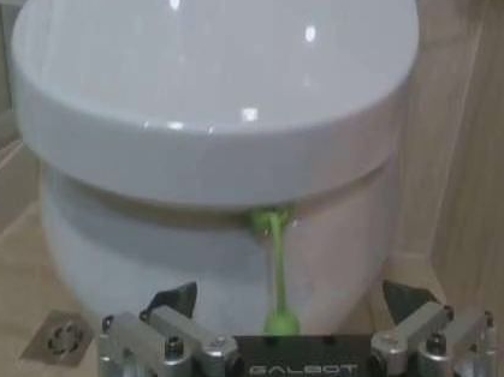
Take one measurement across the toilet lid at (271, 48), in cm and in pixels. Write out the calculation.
Physical size ≈ 28.7 cm
Edge pixels: (14, 30), (413, 59)
Size in the image = √((413 - 14)² + (59 - 30)²) = 400 px
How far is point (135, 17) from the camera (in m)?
0.29
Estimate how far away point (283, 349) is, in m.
0.13
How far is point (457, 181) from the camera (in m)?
0.90
